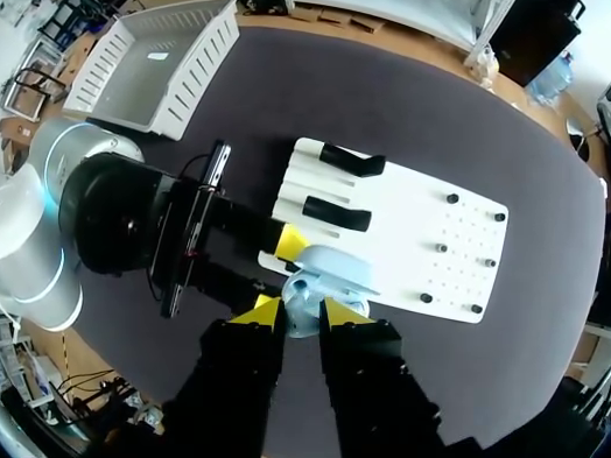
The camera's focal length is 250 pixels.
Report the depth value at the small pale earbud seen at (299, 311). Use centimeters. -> ~11.5cm
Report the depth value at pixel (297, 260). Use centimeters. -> ~12.1cm
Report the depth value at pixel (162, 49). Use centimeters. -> ~32.5cm
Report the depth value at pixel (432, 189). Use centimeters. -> ~26.2cm
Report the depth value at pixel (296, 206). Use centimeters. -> ~27.7cm
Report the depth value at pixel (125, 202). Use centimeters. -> ~10.9cm
